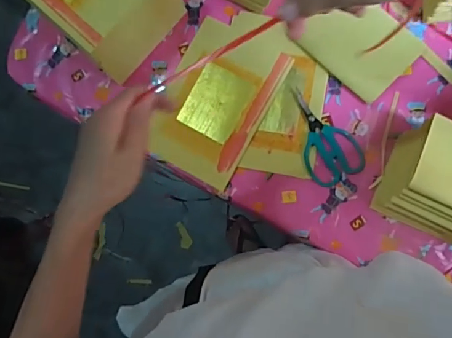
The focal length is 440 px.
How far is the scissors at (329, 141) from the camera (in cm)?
66.3
